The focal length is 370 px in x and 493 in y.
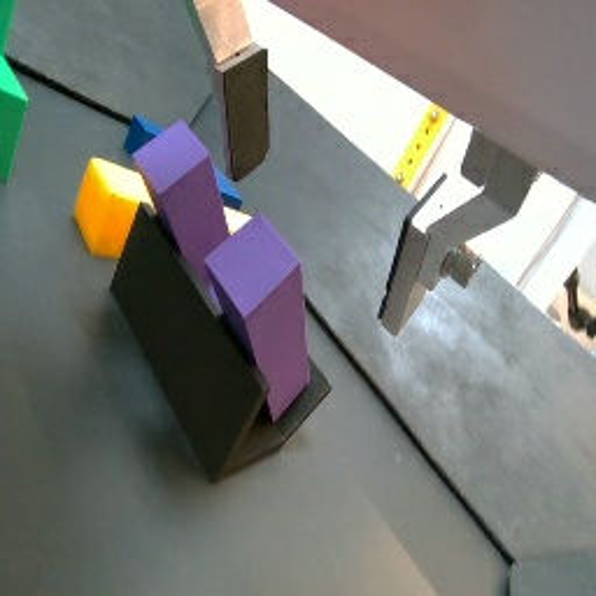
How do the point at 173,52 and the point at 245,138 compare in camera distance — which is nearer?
the point at 245,138

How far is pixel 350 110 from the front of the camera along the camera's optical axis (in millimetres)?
626

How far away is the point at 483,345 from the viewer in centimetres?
39.1

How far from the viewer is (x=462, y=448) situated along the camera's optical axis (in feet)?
1.132

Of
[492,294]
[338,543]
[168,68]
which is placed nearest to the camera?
[338,543]

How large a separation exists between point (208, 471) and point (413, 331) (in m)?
0.284

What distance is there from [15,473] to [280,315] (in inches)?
4.25

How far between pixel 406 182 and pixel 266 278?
46.5 centimetres

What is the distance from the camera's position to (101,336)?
198mm

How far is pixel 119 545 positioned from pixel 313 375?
5.29 inches

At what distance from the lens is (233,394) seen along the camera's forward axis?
0.562ft

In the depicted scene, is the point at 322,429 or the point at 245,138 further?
the point at 322,429

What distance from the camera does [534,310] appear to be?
41.2cm

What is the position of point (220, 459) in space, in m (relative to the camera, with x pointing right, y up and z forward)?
(-0.034, -0.058, 0.176)

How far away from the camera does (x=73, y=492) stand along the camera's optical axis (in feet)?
0.447

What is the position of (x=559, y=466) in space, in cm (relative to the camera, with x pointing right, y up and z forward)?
(25.1, -11.6, 33.7)

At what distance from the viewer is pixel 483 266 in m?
0.439

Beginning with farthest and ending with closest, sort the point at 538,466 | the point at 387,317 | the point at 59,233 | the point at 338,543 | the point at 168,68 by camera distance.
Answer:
1. the point at 168,68
2. the point at 538,466
3. the point at 59,233
4. the point at 338,543
5. the point at 387,317

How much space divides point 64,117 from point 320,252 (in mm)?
294

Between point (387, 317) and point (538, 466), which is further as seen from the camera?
point (538, 466)

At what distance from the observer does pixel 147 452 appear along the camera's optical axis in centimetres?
16.8

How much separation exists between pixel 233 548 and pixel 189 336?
0.079m

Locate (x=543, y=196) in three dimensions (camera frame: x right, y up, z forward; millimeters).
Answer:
(346, 107, 494)
